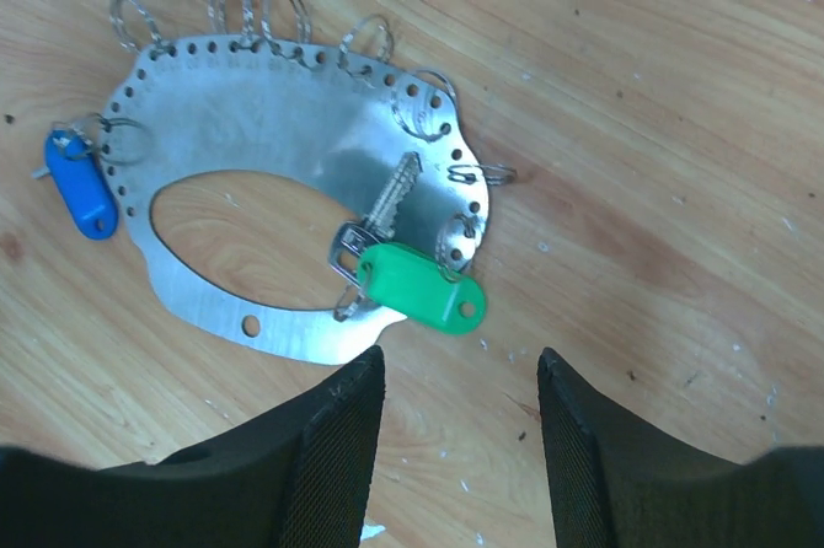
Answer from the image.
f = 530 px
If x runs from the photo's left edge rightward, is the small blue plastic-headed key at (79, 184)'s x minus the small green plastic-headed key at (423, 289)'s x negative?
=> yes
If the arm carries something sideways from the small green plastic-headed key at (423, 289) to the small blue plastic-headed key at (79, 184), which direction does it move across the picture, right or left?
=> left
